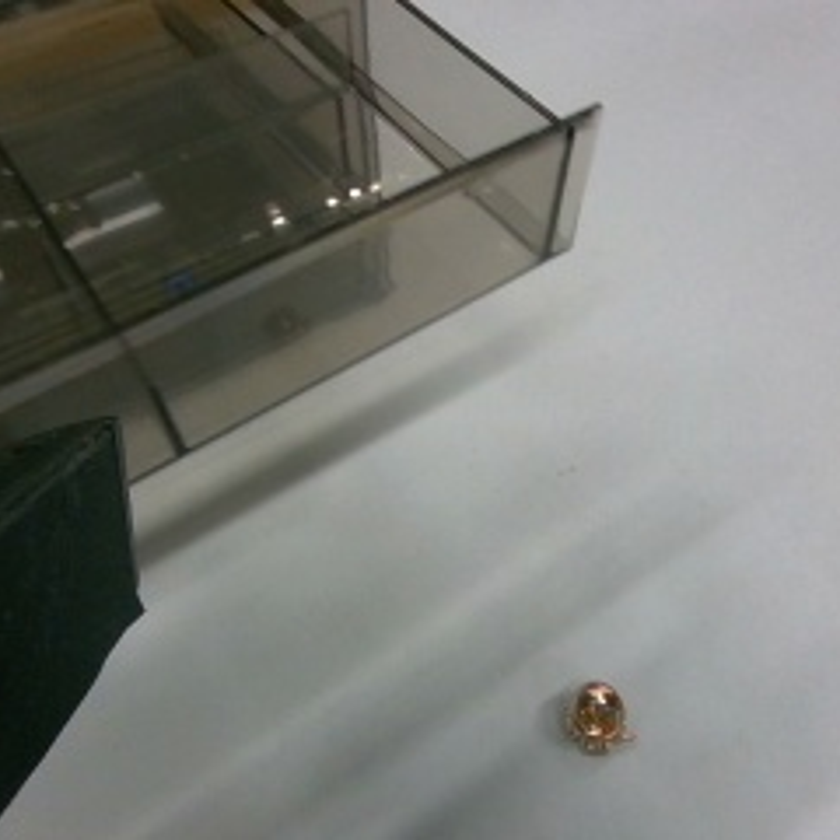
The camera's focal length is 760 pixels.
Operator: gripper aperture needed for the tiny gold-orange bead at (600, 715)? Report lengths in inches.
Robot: 0.5
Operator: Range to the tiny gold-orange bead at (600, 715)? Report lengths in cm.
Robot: 15.7
